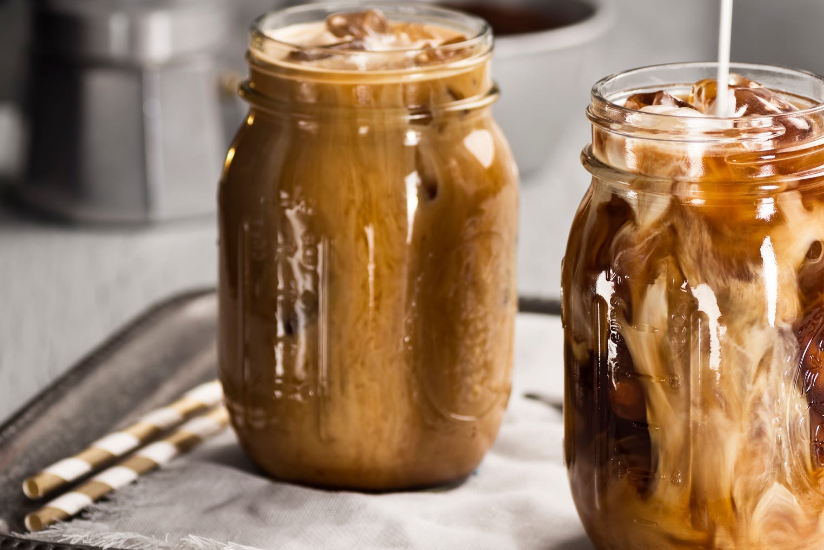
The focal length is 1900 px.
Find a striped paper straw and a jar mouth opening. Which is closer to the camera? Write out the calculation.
Striped paper straw: at (128, 470), depth: about 54.5 cm
Jar mouth opening: at (711, 125), depth: about 45.1 cm
Depths: 45.1 < 54.5
Answer: jar mouth opening
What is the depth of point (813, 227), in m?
0.462
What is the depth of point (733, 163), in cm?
45.4
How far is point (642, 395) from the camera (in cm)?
46.7
